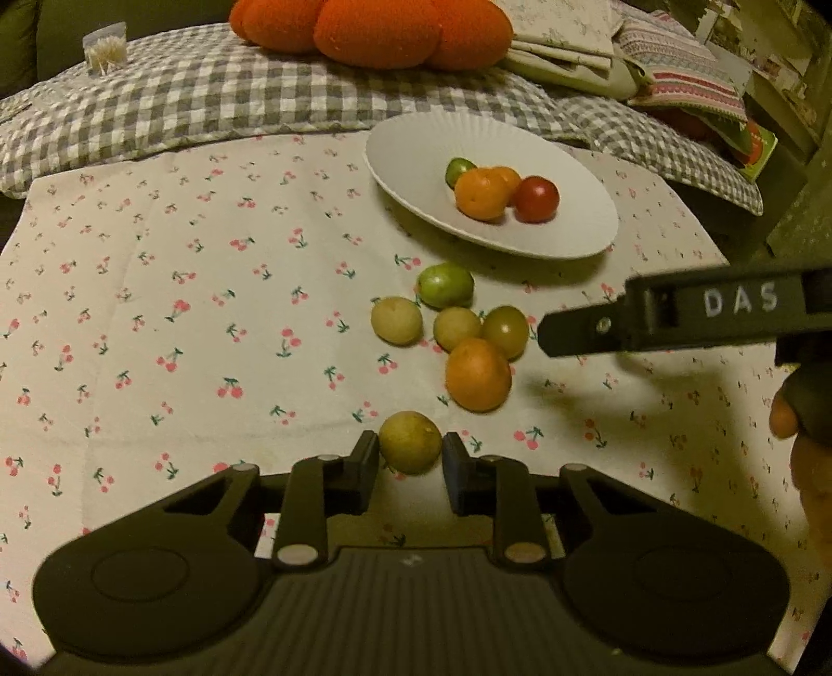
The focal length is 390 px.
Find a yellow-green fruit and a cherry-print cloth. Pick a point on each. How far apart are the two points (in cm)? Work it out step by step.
Yellow-green fruit: at (410, 442), depth ≈ 14.9 cm
Cherry-print cloth: at (207, 338), depth ≈ 20.1 cm
Offset in the image plane ≈ 12.4 cm
Depth offset = 20.1 - 14.9 = 5.2 cm
Straight-line distance = √(offset in the image plane² + depth offset²) = √(12.4² + 5.2²) = 13.4 cm
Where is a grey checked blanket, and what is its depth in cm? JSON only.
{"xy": [207, 104], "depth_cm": 29.0}
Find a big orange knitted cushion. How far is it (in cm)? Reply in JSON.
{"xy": [375, 31], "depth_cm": 28.2}
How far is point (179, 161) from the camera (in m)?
0.292
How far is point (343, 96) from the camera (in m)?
0.331
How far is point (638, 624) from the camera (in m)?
0.038
